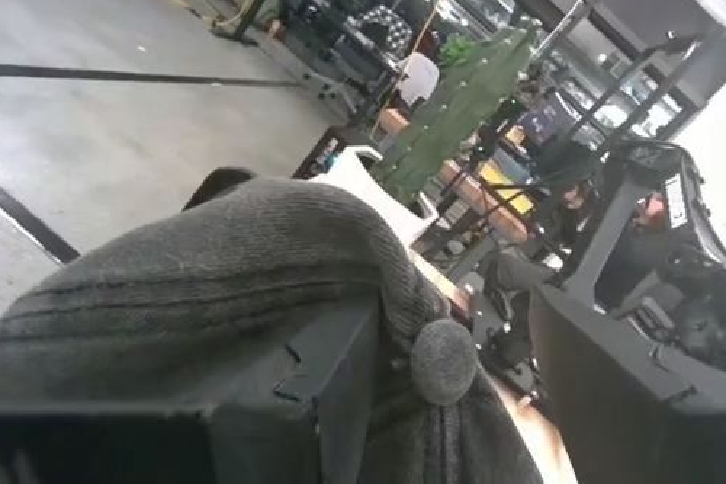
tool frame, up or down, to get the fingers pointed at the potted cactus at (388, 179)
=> down
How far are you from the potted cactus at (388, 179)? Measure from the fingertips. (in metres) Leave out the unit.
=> 0.450
